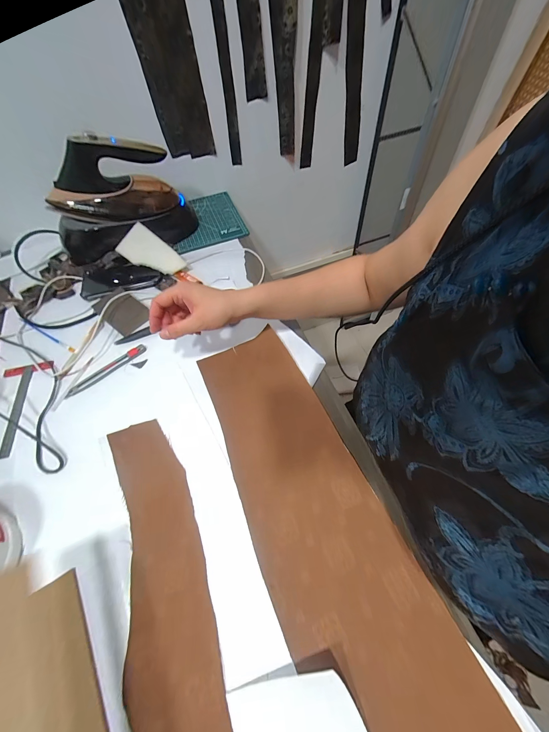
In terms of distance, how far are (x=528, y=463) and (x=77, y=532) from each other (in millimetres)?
469

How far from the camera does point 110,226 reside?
0.61 metres

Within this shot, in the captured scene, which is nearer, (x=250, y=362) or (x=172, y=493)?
(x=172, y=493)

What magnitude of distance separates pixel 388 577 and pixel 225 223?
0.79 m

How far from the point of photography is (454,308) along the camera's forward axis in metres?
0.19

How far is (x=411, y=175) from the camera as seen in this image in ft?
2.93

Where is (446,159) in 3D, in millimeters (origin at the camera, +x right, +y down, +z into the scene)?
(551, -655, 887)

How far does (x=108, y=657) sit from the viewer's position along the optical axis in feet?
0.88

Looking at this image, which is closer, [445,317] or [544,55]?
[445,317]

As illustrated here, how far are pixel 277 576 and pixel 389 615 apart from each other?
12.7 cm

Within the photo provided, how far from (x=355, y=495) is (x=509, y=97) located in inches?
48.90

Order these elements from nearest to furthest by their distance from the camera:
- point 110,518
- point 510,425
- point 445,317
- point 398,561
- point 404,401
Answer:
point 510,425
point 445,317
point 404,401
point 398,561
point 110,518

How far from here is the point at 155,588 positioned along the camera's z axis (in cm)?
29.9

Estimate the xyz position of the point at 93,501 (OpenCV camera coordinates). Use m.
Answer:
(-0.249, 0.189, 0.352)

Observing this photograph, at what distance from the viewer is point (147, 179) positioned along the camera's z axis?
656 mm

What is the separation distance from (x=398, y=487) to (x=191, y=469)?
0.27 metres

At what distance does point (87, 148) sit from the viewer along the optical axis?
54.3cm

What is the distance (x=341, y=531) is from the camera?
32.0cm

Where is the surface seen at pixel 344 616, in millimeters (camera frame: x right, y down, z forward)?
(77, 278, 281)

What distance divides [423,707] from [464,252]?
1.344ft

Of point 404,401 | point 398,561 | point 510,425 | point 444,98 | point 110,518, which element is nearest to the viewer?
point 510,425

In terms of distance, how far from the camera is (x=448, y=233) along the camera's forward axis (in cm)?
21.0

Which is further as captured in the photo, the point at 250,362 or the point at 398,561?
the point at 250,362
